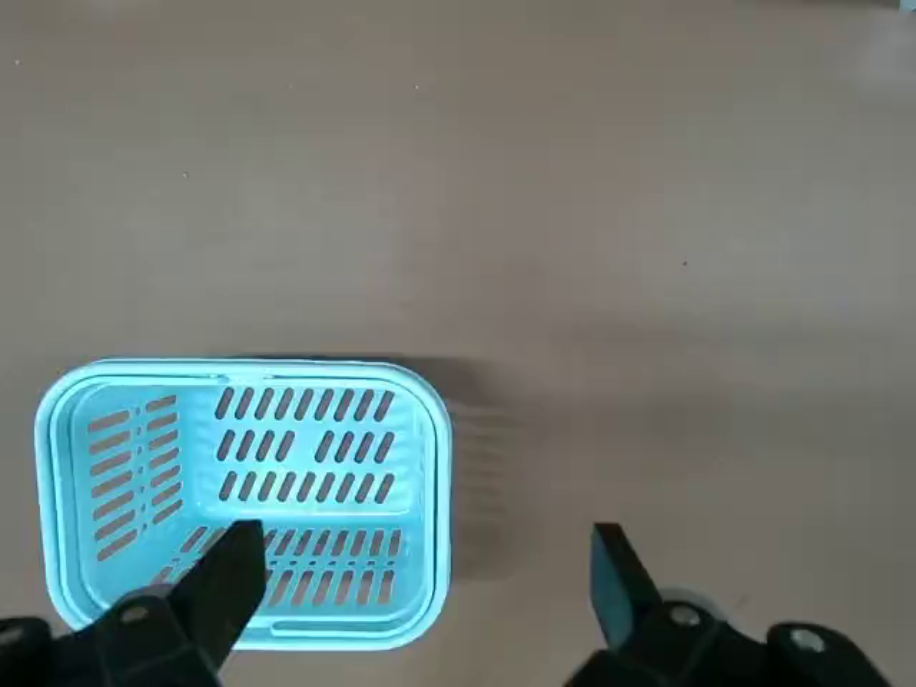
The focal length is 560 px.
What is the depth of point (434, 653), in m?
0.642
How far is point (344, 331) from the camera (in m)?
0.596
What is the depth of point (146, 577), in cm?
50.5
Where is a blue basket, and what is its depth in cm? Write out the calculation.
Location: (431, 501)
Endpoints: (39, 505), (450, 505)
Apparent size = 450 - 39 = 411 px
Physical size: about 32.4 cm
Depth = focal length * physical size / apparent size = 560 * 32.4 / 411 = 44.1 cm
